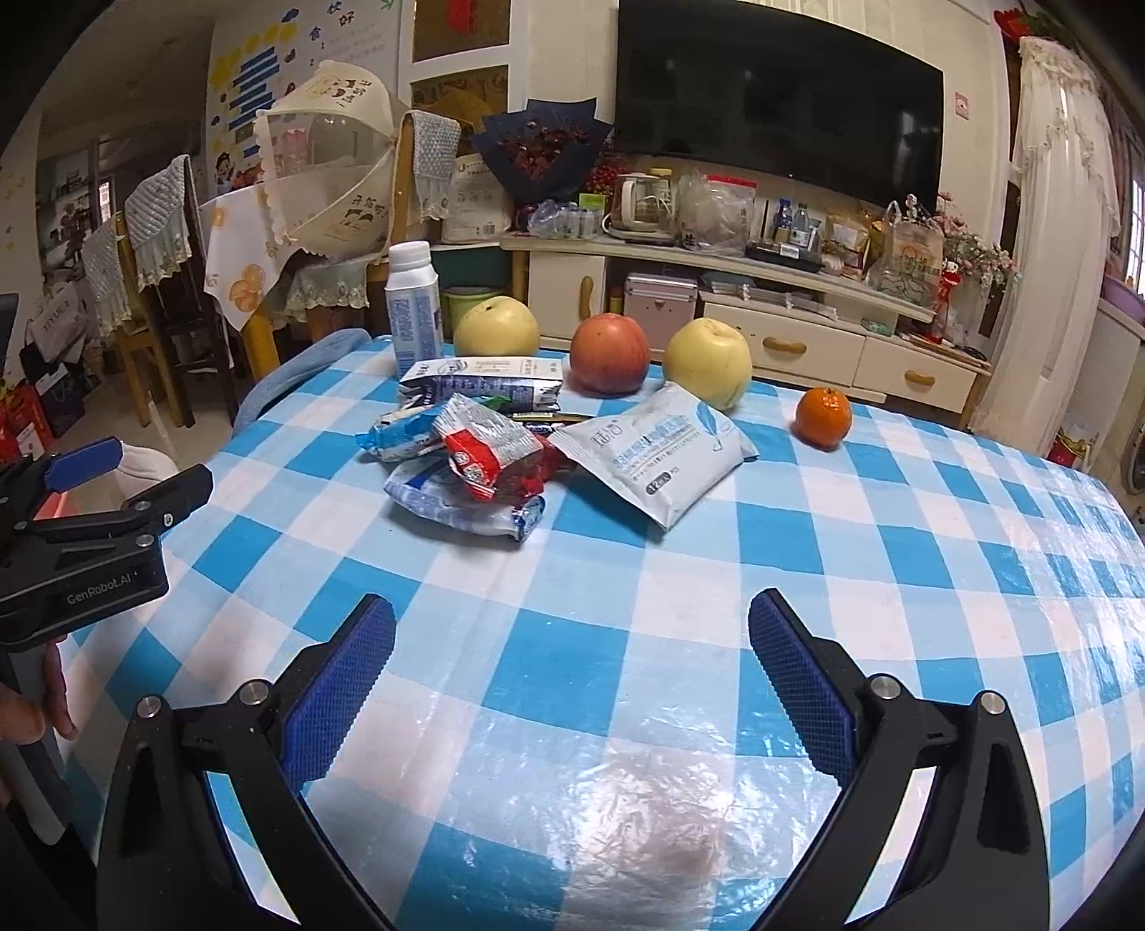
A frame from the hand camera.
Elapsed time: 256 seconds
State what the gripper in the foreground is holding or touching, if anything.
The gripper in the foreground is open and isn't holding anything.
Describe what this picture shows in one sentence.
A robot gripper's open jaws face a table covered with a checked cloth, holding fruit, a white bottle and a pile of packets, with a TV and a cluttered cabinet behind it.
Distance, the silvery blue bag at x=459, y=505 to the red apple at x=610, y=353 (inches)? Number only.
7.8
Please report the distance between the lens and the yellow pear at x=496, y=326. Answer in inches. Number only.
14.4
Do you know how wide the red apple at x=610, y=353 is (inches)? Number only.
2.8
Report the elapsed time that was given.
The elapsed time given is 256 seconds.
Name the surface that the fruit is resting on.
The fruit is on a table covered with a shiny blue and white checked tablecloth.
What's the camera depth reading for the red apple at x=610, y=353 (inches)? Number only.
14.2
